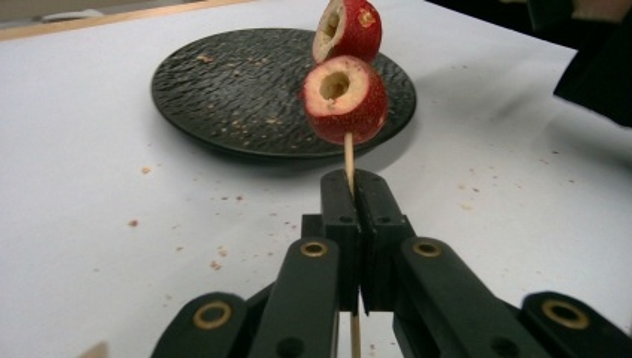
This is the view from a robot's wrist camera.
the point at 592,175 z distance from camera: 24 centimetres
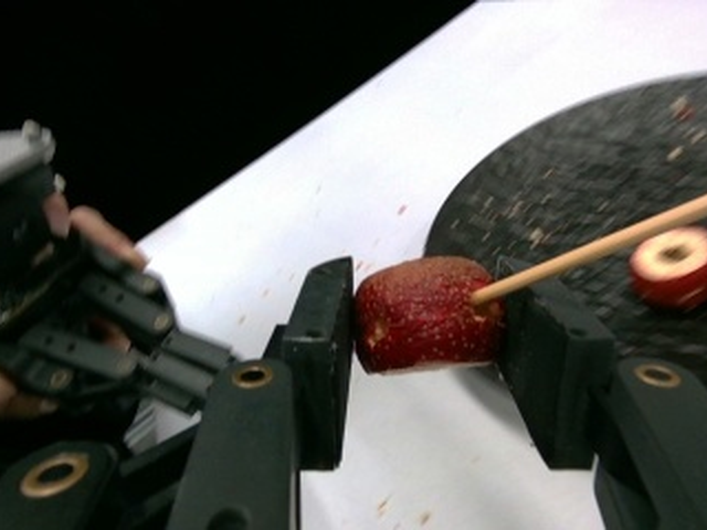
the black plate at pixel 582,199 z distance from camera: 24 centimetres
